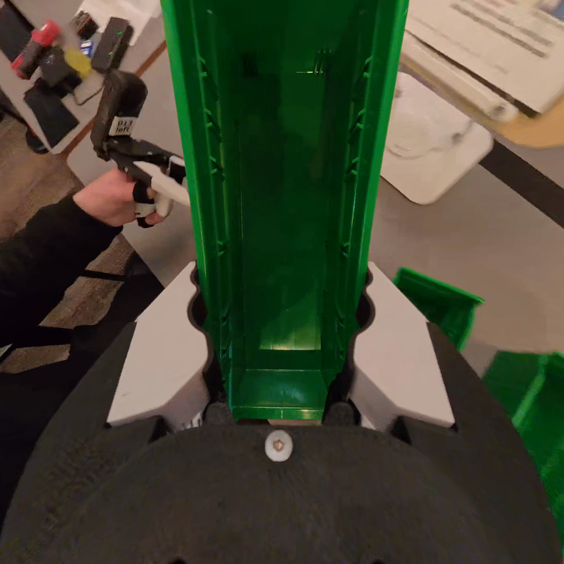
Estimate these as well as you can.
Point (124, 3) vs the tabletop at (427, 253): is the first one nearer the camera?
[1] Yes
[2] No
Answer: 2
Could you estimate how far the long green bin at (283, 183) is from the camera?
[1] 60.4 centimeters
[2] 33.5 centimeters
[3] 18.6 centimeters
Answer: 3
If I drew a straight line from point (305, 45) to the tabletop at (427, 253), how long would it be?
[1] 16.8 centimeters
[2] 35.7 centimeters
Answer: 2
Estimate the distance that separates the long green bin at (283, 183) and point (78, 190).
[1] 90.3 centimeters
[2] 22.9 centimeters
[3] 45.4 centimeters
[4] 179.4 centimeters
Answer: 4
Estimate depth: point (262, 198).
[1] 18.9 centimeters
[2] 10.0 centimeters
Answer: 1
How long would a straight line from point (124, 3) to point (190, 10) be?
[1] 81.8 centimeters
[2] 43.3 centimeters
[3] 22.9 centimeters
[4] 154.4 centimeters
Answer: 1
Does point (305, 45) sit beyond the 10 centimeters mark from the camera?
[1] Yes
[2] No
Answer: 1
